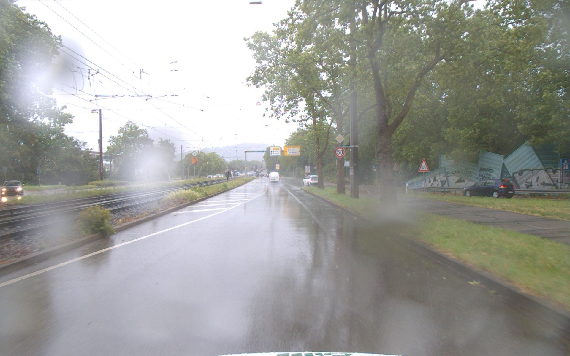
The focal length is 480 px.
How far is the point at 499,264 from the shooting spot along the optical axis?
728cm

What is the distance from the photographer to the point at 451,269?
8.25 m

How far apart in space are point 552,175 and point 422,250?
33538 millimetres

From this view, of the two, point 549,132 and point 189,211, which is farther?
point 549,132

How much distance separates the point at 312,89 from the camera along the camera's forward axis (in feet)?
103

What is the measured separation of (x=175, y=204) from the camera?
20.4 meters

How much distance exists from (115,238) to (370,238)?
18.8 metres

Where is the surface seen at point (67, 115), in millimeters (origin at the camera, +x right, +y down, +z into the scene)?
(-22747, -5794, 49031)

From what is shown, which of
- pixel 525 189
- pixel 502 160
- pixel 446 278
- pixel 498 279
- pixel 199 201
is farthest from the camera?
pixel 502 160

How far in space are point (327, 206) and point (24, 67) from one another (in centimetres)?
3163

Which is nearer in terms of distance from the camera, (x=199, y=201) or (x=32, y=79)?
(x=199, y=201)

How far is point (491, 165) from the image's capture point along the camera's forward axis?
43.1 m

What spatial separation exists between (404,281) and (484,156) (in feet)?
132

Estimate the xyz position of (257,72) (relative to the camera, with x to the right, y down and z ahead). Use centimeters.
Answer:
(-208, -639, 3141)

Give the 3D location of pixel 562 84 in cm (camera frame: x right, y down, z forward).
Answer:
(1963, -623, 3452)

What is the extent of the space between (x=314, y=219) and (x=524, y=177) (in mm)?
21921

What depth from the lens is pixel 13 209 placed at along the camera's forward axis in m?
22.0

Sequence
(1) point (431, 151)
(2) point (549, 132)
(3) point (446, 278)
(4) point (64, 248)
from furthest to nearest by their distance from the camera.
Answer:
(1) point (431, 151) > (2) point (549, 132) > (4) point (64, 248) > (3) point (446, 278)

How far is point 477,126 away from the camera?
42.9 meters

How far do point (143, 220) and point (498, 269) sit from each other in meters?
10.6

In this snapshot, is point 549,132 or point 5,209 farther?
point 549,132

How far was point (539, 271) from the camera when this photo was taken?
659 centimetres

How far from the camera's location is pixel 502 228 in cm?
1309
